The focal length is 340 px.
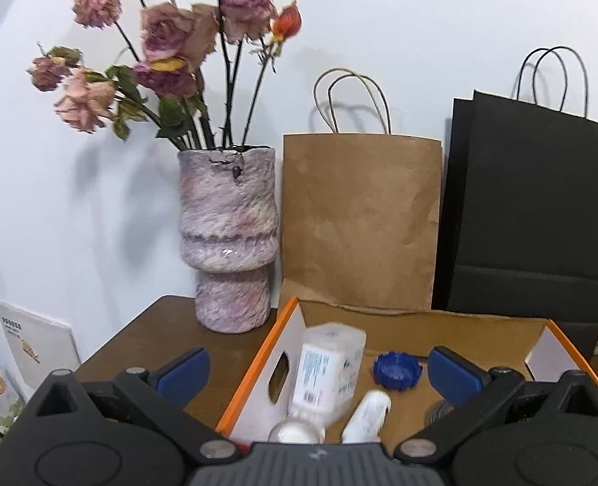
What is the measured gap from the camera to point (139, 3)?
1.476 ft

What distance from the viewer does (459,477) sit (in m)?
0.04

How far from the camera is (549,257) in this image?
1.087 feet

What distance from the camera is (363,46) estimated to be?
1.366ft

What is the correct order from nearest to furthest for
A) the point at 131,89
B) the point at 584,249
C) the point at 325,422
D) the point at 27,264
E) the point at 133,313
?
the point at 325,422, the point at 584,249, the point at 131,89, the point at 133,313, the point at 27,264

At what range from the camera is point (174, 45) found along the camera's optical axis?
265 millimetres

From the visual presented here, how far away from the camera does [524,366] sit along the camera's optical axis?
1.150 feet

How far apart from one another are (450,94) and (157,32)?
1.219 ft

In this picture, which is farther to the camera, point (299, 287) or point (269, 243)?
point (299, 287)

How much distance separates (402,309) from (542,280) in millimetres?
185

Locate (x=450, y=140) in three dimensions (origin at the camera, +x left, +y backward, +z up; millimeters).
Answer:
(-199, -410, 139)

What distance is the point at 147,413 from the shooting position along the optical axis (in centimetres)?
6.9

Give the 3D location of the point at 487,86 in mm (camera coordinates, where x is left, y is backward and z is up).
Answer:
(-259, -392, 226)

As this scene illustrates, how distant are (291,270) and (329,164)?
0.15 meters

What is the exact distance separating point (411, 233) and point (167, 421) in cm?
38.1

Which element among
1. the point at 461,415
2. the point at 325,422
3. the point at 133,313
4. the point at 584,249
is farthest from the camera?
the point at 133,313

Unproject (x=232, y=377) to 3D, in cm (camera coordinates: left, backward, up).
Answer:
(7.6, -35.9, -15.0)

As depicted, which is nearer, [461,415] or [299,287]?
[461,415]

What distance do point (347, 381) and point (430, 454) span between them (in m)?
0.24

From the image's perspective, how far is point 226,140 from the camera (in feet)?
1.21

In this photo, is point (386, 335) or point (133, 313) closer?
point (386, 335)

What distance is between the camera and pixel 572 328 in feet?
1.11

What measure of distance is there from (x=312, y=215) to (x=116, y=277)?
0.43 meters
